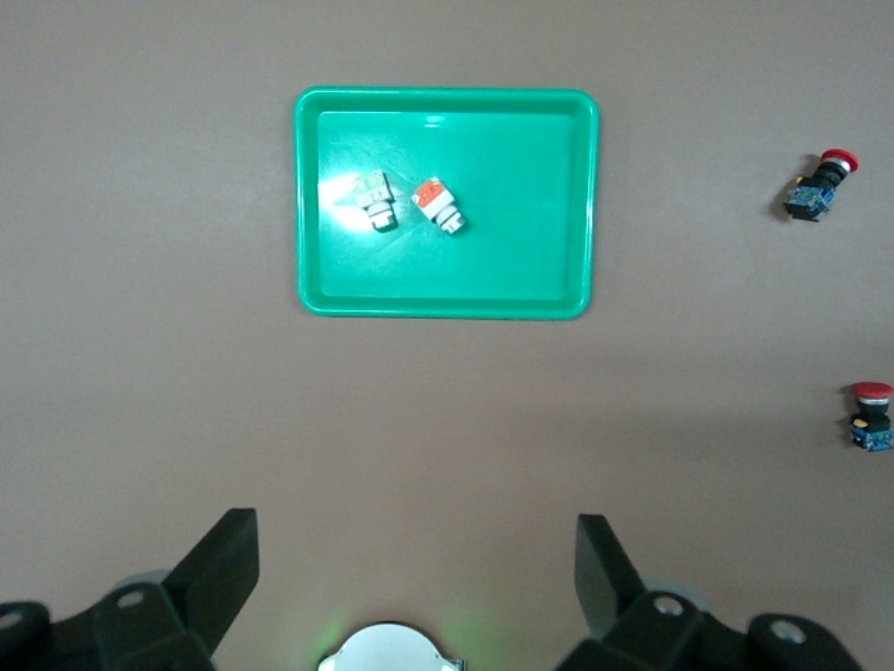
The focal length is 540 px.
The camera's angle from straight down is 8 deg.
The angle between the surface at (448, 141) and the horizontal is 0 deg.
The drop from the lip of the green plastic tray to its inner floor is 0.02 meters.
